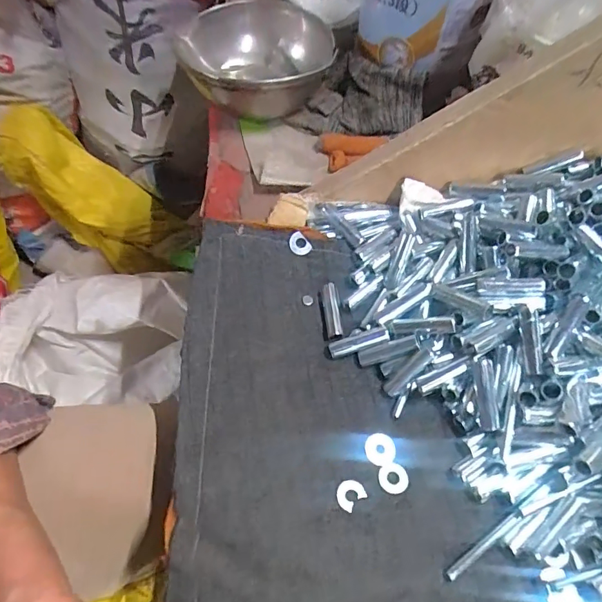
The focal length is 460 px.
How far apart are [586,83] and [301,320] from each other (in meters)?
0.26

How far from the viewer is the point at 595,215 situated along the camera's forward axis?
33.2cm

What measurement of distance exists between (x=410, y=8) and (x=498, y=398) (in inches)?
15.14

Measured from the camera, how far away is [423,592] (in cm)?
26.4

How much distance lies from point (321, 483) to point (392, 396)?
0.256 feet

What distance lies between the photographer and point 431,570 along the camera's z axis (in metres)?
0.27

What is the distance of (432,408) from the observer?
31.5cm

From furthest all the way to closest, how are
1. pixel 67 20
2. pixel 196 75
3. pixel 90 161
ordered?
pixel 90 161 > pixel 67 20 > pixel 196 75

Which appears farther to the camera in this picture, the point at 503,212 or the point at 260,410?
the point at 503,212

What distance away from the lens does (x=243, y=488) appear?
28.1 cm

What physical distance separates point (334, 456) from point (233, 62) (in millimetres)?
437

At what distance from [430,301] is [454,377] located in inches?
2.36

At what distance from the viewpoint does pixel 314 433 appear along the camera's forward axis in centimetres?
30.5

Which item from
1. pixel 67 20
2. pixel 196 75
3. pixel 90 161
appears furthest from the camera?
pixel 90 161

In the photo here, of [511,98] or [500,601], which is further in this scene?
[511,98]

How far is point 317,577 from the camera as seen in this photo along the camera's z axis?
10.34 inches

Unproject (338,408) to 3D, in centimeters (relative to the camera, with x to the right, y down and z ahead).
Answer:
(2.6, 7.3, 31.5)

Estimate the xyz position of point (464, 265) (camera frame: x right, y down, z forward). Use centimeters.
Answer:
(12.4, -2.7, 34.8)

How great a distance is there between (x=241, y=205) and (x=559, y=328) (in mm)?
279

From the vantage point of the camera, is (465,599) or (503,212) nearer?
(465,599)

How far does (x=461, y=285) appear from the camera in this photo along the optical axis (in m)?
0.34

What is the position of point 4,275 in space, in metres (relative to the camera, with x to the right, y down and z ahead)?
(-0.498, -0.043, 0.772)

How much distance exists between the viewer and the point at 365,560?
0.885 feet
